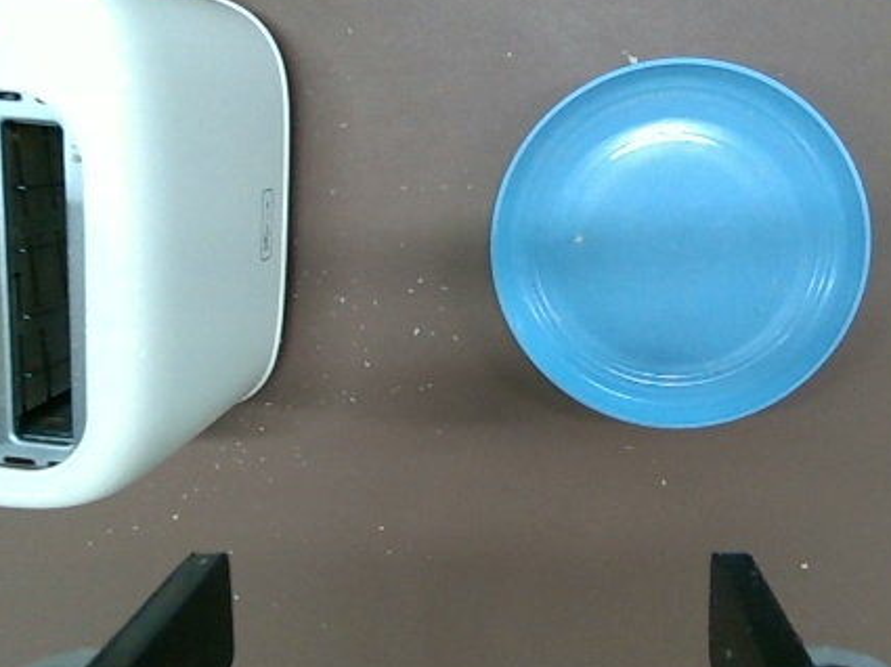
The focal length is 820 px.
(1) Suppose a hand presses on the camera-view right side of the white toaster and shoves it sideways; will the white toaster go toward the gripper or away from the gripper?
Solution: away from the gripper
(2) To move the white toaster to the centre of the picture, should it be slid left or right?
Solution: right
